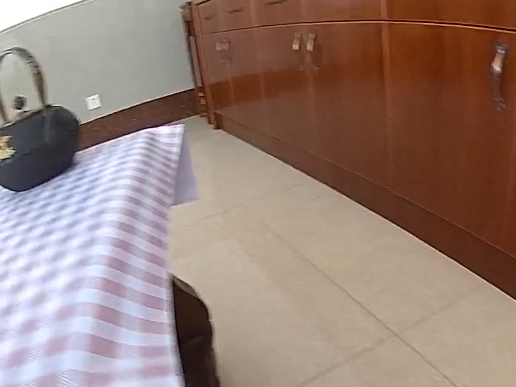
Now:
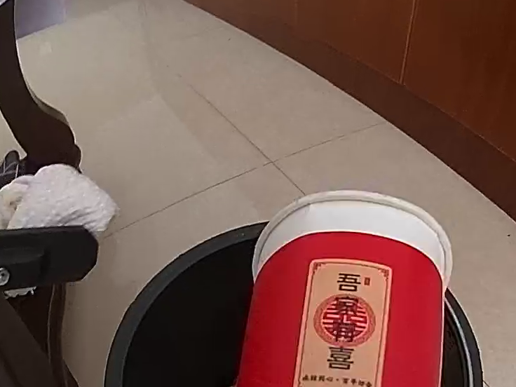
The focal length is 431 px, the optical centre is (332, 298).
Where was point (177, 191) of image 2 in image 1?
[311, 365]
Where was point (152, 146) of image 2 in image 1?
[274, 316]
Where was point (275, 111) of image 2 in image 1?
[384, 279]
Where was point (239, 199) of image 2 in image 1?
[373, 373]
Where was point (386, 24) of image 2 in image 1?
[485, 193]
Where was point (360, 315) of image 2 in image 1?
out of view
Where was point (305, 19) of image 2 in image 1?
[399, 182]
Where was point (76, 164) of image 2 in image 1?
[209, 338]
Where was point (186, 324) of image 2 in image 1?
out of view
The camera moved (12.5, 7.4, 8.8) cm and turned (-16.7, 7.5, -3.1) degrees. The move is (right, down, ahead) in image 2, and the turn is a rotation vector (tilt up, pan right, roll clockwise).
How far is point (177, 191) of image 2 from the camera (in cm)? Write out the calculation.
In image 1: (311, 365)
Lens distortion: too large to triangulate
Estimated depth ≈ 69.7 cm
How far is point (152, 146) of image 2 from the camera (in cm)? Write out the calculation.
In image 1: (274, 316)
Lens distortion: too large to triangulate
Estimated depth ≈ 77.5 cm
